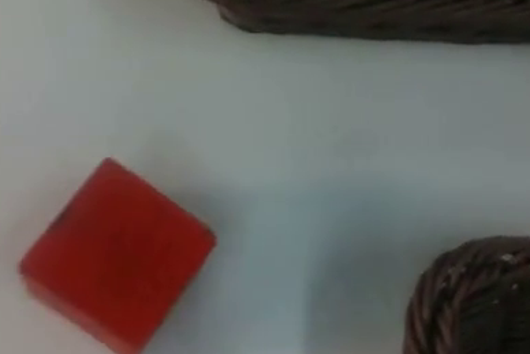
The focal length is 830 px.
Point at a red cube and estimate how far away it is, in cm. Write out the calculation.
Position in the image: (116, 259)
Opposite edges: (59, 216), (176, 300)
Apparent span = sqrt((176 - 59)**2 + (300 - 216)**2) = 144 px
True span ~ 4.9 cm
Depth = focal length * true span / apparent span = 830 * 4.9 / 144 = 28.2 cm
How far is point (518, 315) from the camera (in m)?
0.324
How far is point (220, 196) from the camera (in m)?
0.345
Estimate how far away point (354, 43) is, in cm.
37.9
